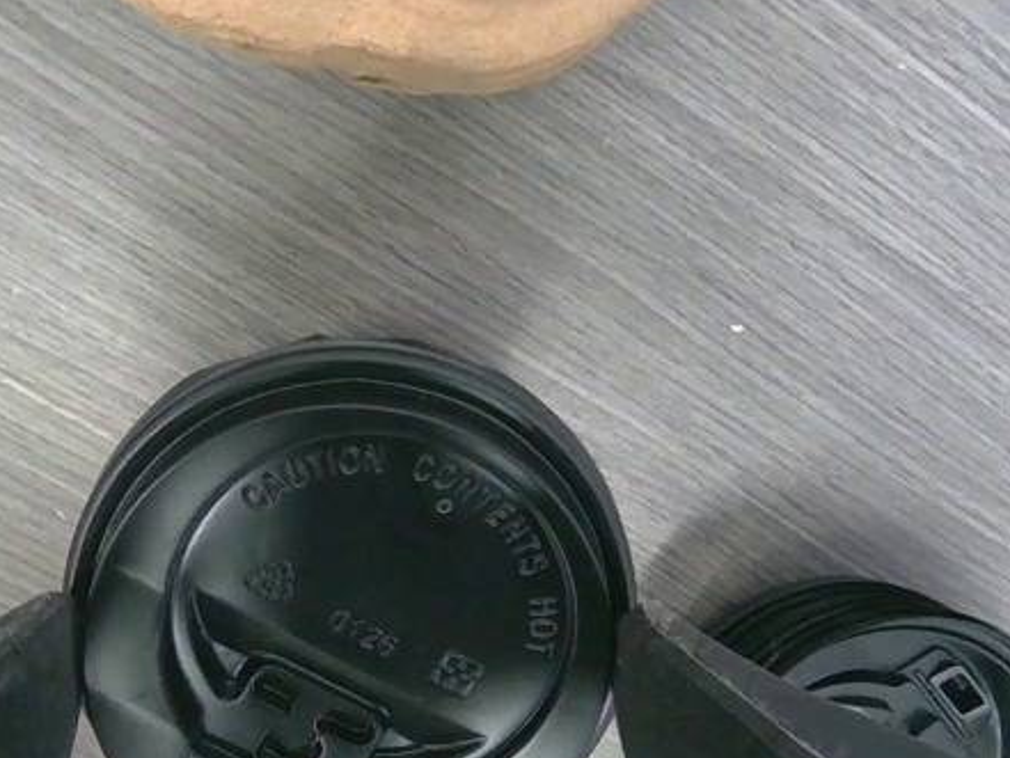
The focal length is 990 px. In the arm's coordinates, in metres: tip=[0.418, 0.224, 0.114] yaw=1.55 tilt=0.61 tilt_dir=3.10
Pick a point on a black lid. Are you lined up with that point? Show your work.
Black lid: at (351, 571)
Going straight down, the gripper lands at: (343, 622)
Offset right in the picture ≈ 0.001 m
Offset up in the picture ≈ 0.011 m
Picture right, in the arm's axes = (cos(yaw), sin(yaw)) = (cos(1.55), sin(1.55)) = (0.021, 1.000)
Picture up, in the arm's axes = (-sin(yaw), cos(yaw)) = (-1.000, 0.021)
Move = offset right × picture right + offset up × picture up = 0.001 × (0.021, 1.000) + 0.011 × (-1.000, 0.021) = (-0.011, 0.001) m
New position = tip + move = (0.418, 0.224) + (-0.011, 0.001) = (0.407, 0.225) m
Length of the move = √((-0.011)² + 0.001²) = 0.011 m
Lined up (within 0.02 m)? 0.011 < 0.02, so yes
